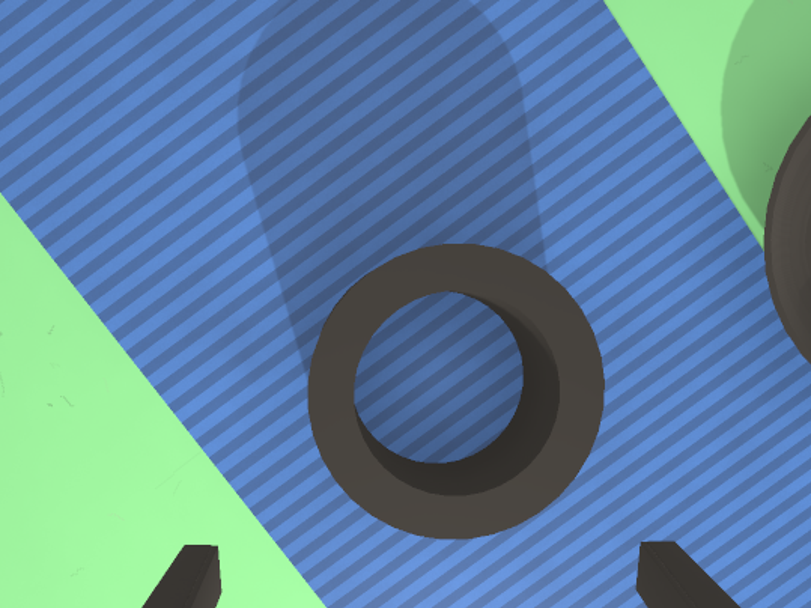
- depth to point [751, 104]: 11 inches
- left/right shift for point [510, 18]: 2 inches right
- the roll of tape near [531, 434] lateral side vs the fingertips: right
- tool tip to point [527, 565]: 7 inches
